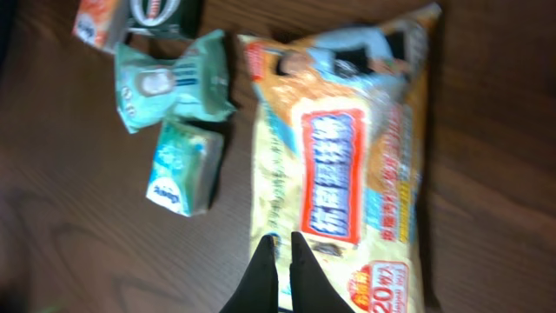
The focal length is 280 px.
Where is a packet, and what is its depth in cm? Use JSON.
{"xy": [340, 81], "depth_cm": 16.9}
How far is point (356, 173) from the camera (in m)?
0.175
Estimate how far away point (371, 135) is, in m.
0.169
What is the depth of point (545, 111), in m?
0.172
